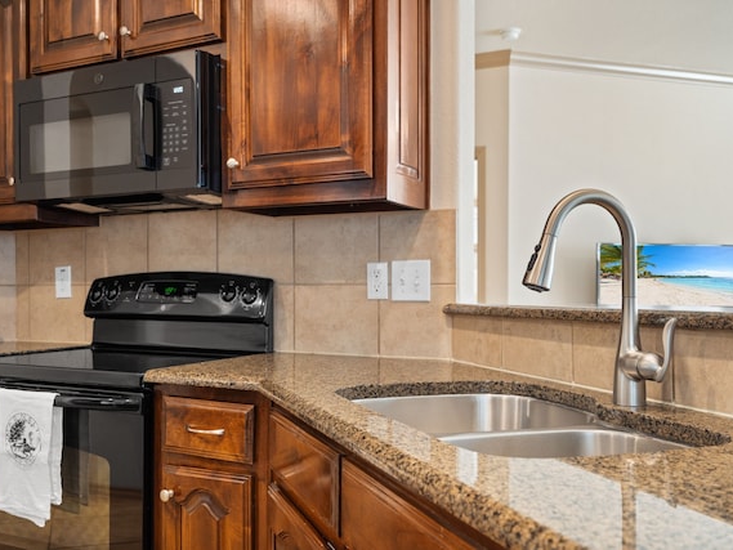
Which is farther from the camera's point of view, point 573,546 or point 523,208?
point 523,208

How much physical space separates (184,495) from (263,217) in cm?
97

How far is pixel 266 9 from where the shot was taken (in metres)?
1.88

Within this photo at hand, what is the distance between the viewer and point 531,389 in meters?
1.50

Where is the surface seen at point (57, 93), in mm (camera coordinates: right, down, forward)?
(-991, -582, 2129)

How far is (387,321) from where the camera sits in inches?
82.9

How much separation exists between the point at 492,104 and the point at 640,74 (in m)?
1.17

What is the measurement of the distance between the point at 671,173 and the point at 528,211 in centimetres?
126

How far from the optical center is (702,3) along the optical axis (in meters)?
3.64

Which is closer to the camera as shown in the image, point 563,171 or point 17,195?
point 17,195

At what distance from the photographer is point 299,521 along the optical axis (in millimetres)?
1319

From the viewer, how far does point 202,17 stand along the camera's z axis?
6.41ft

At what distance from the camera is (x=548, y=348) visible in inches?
63.1

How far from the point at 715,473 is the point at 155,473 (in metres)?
1.37

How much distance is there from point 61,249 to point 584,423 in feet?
7.09

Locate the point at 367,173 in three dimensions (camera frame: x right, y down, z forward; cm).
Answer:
(0, -27, 174)

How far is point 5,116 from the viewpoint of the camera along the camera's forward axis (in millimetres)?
2283

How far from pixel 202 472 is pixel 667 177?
4425 mm

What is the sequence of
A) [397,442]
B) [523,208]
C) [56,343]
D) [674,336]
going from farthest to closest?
[523,208]
[56,343]
[674,336]
[397,442]

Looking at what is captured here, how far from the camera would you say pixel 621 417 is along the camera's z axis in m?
1.18

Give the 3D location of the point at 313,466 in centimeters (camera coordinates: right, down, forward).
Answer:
(-10, 36, 125)

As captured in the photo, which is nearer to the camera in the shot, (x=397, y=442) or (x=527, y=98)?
(x=397, y=442)

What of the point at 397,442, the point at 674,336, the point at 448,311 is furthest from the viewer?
the point at 448,311
